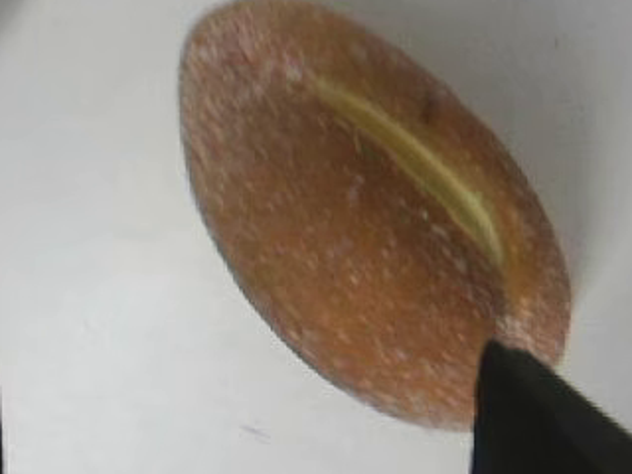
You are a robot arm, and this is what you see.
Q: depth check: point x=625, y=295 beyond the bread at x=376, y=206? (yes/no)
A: Yes.
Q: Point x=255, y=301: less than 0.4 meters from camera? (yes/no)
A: Yes.
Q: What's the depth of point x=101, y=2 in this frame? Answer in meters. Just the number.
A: 0.255
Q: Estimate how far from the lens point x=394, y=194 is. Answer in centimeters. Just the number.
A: 19.4
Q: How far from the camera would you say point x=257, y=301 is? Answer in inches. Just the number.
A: 8.2
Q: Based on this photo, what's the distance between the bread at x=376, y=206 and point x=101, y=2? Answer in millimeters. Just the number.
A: 108
